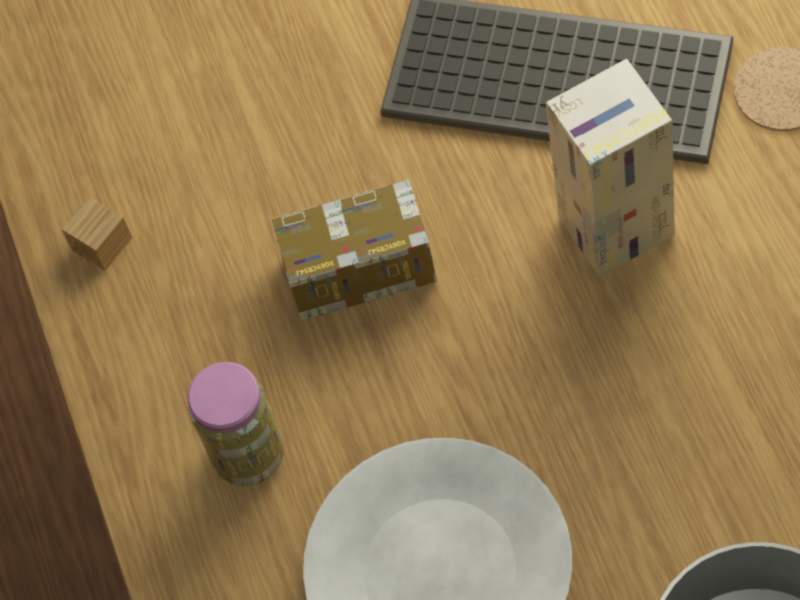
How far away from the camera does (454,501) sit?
1999mm

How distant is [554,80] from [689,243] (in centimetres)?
20.1

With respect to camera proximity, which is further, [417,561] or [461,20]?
[461,20]

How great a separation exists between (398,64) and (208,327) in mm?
305

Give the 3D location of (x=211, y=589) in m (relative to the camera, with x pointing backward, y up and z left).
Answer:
(-1.993, -0.242, 0.157)

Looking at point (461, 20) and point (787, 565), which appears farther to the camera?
point (461, 20)

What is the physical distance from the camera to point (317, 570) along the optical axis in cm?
196.8

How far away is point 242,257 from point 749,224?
1.476 ft

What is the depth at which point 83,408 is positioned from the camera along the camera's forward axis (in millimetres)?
2082

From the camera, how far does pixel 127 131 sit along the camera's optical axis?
2.206 meters

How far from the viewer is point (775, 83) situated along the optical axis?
7.042ft

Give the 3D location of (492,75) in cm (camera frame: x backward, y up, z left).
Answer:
(-216.9, 20.4, -8.4)

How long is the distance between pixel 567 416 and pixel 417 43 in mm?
395

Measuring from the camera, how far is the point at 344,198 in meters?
2.063

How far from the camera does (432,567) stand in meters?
1.975

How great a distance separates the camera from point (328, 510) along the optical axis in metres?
1.988

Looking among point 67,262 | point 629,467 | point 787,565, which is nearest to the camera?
point 787,565
